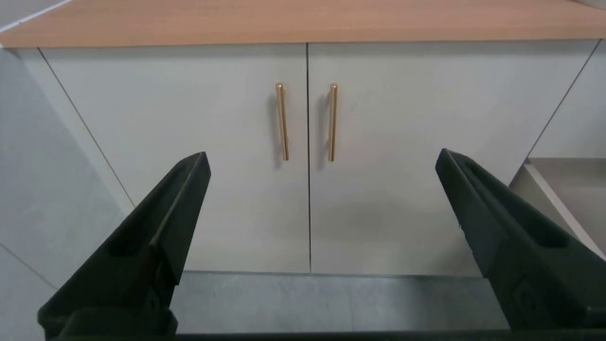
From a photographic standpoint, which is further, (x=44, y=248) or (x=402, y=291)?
(x=402, y=291)

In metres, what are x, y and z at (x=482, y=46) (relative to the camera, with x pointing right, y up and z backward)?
(0.251, 0.179, -0.418)

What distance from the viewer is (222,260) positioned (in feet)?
2.866

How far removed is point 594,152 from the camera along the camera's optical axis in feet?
1.819

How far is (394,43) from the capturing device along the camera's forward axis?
0.419 meters

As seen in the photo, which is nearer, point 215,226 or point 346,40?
point 346,40

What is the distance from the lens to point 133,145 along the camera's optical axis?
1.886 ft

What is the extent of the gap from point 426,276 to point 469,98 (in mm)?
698

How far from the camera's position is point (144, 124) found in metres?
0.539

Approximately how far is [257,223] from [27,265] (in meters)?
0.421

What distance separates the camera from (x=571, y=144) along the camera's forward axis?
542 millimetres

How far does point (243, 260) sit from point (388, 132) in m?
0.561

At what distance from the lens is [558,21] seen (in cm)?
42.7

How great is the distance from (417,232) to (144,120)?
2.104ft

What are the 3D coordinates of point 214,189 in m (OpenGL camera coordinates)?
(-0.188, -0.031, -0.654)

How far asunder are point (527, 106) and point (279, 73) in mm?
402

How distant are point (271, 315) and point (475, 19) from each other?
2.902 ft

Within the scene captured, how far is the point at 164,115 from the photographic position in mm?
522

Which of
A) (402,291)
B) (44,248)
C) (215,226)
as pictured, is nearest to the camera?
(44,248)

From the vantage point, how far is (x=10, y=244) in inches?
18.06

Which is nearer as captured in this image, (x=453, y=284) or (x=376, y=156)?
(x=376, y=156)

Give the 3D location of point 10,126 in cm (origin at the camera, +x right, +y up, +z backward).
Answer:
(-44.3, 7.5, -45.6)

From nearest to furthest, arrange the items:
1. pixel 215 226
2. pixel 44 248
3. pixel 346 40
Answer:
pixel 346 40
pixel 44 248
pixel 215 226
